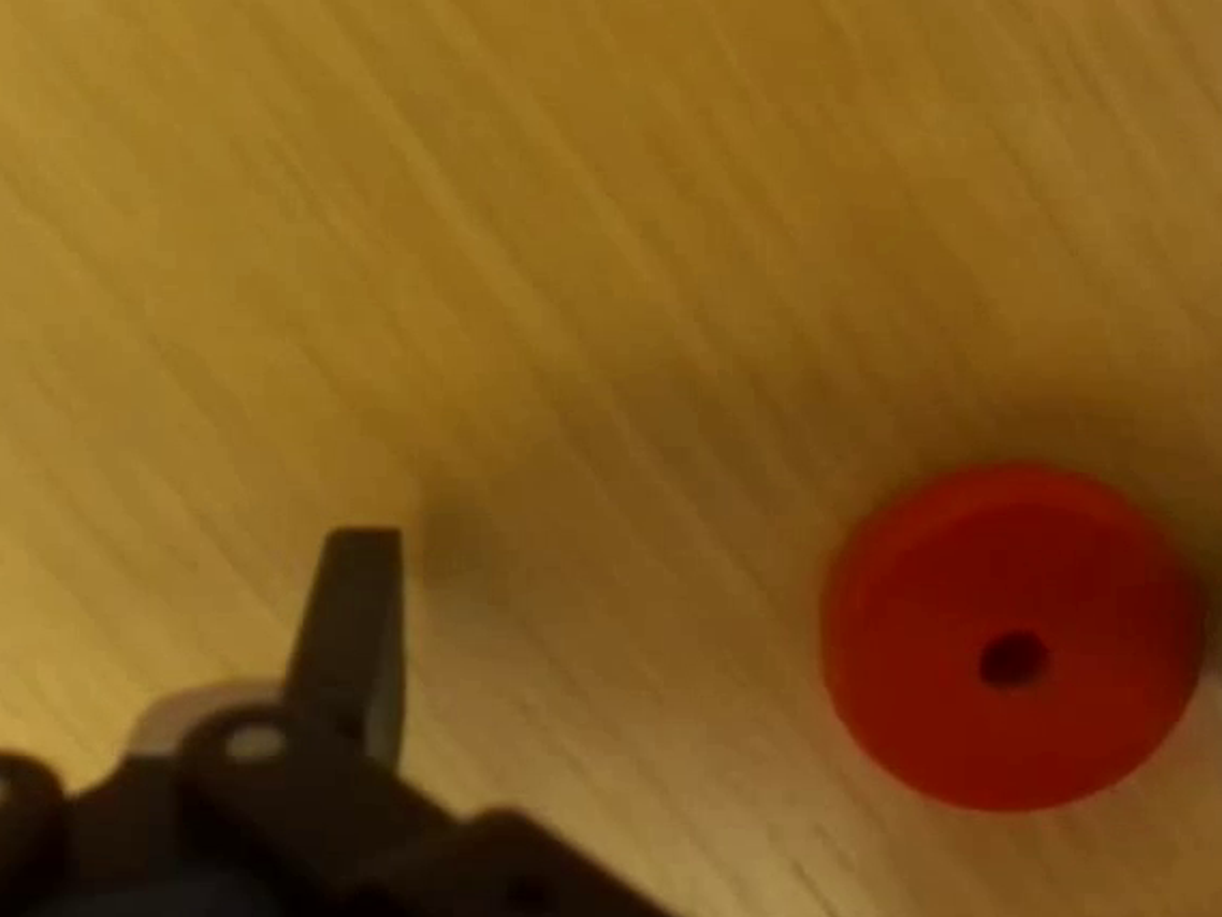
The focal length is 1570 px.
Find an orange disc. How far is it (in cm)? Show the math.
Pixel: (1008, 600)
Edges: (823, 637), (1201, 637)
Apparent size = 1201 - 823 = 378 px
Real size ≈ 3.7 cm
Depth = focal length · real size / apparent size = 1570 · 3.7 / 378 = 15.4 cm
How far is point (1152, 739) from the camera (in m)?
0.159
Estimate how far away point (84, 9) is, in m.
0.150
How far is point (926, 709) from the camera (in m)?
0.159
